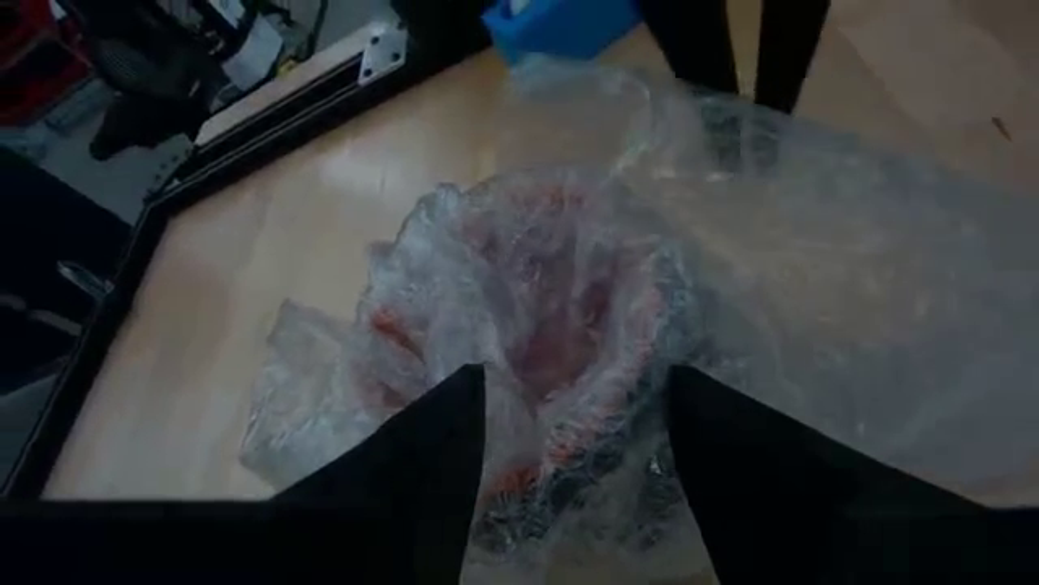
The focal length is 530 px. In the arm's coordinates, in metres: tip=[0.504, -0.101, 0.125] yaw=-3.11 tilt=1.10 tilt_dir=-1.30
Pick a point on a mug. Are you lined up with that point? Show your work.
Mug: at (559, 351)
Going straight down, the gripper lands at: (572, 389)
Error right in the image ≈ -0.004 m
Error up in the image ≈ 0.013 m
Image right, in the arm's axes = (cos(yaw), sin(yaw)) = (cos(-3.11), sin(-3.11)) = (-1.000, -0.032)
Image up, in the arm's axes = (-sin(yaw), cos(yaw)) = (0.032, -1.000)
Move = error right × image right + error up × image up = -0.004 × (-1.000, -0.032) + 0.013 × (0.032, -1.000) = (0.004, -0.013) m
Target = tip + move = (0.504, -0.101) + (0.004, -0.013) = (0.508, -0.114) m
Length of the move = √(0.004² + (-0.013)²) = 0.014 m
Lined up (within 0.02 m)? 0.014 < 0.02, so yes
